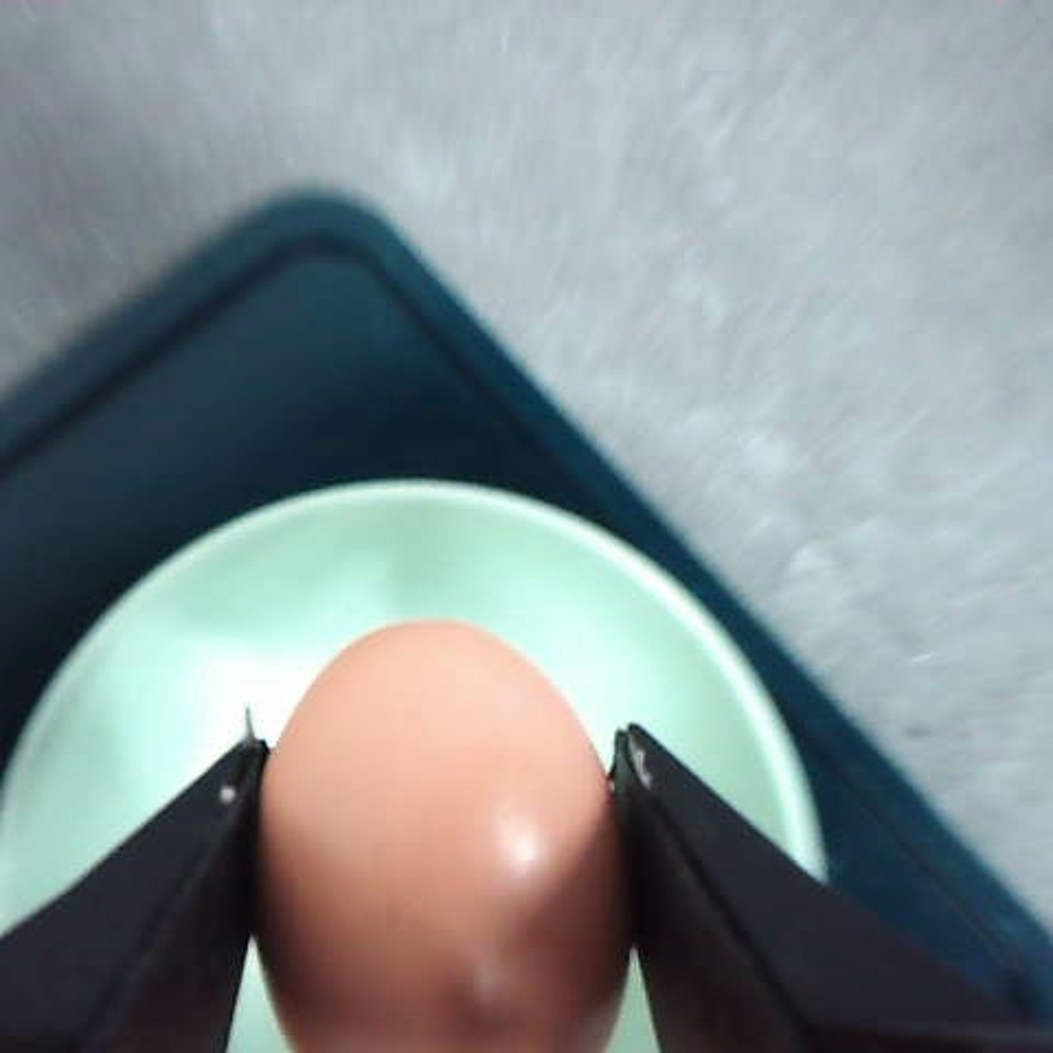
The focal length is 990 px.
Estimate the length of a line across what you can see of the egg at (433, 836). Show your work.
Physical span ≈ 4.0 cm
Edges: (259, 836), (617, 836)
Span in pixels = 617 - 259 = 358 px
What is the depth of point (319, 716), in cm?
11.3
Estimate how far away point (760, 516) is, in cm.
24.6
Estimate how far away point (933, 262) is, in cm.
26.2
